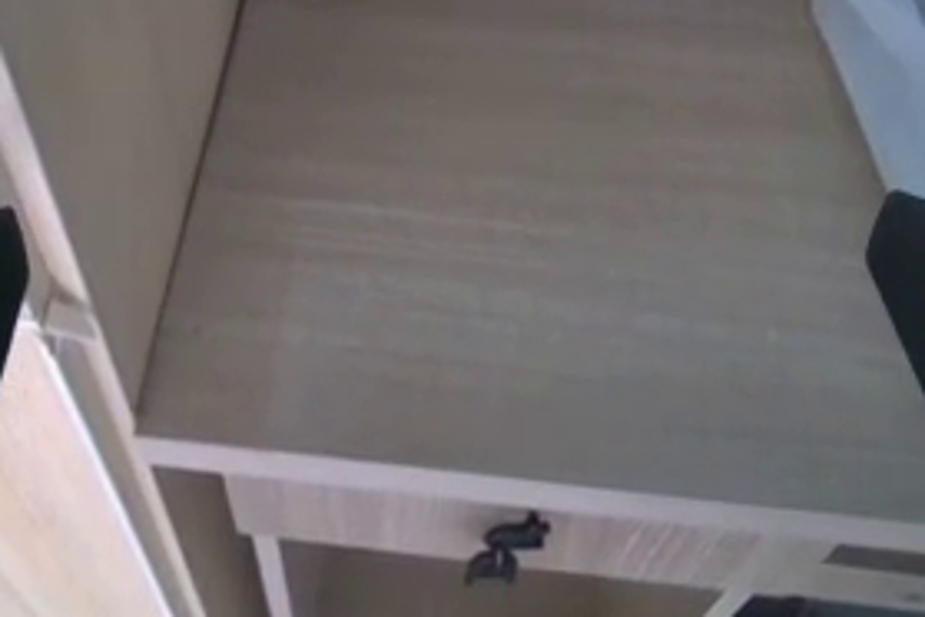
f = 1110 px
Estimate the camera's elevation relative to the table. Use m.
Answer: The camera is 0.417 m above the table.
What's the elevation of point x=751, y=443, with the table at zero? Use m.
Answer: Relative to the table, the height of point x=751, y=443 is 0.000 m.
